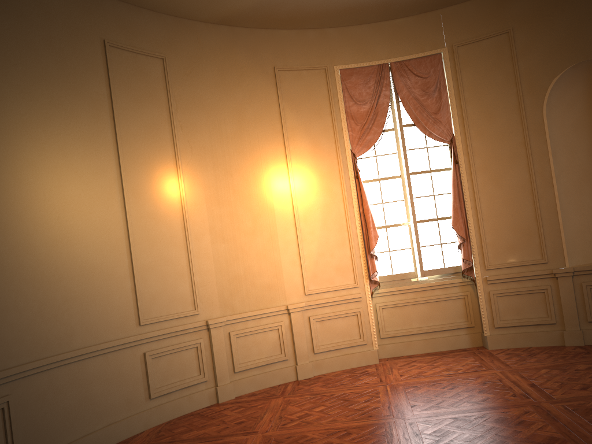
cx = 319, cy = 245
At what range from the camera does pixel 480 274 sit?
628 centimetres

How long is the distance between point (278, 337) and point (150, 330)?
155 centimetres

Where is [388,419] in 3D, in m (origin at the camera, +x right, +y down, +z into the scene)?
(0.55, 1.41, 4.15)

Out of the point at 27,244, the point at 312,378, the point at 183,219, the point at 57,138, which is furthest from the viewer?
the point at 312,378

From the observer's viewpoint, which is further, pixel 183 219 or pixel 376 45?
pixel 376 45

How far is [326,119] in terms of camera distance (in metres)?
6.42

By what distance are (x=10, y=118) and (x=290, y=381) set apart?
3.87 metres

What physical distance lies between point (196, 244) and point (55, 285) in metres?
1.61

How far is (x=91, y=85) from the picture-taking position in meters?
4.83

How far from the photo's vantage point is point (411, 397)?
4681 millimetres

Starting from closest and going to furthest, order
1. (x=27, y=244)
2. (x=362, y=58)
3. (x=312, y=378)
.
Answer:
(x=27, y=244) < (x=312, y=378) < (x=362, y=58)

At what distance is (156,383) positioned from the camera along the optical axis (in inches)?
197

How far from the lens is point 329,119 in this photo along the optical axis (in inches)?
253

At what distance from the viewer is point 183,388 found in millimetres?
5235

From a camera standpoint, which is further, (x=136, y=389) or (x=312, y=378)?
(x=312, y=378)

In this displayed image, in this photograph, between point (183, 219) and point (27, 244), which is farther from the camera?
point (183, 219)

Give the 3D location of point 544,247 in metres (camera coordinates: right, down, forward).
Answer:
(2.62, 0.02, 5.97)

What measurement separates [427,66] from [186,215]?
352 cm

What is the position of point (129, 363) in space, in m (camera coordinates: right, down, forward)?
(-1.77, 1.10, 4.79)

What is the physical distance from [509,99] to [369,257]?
2.53m

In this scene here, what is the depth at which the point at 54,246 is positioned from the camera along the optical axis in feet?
14.0

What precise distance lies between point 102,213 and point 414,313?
12.8 ft

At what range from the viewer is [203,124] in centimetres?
577
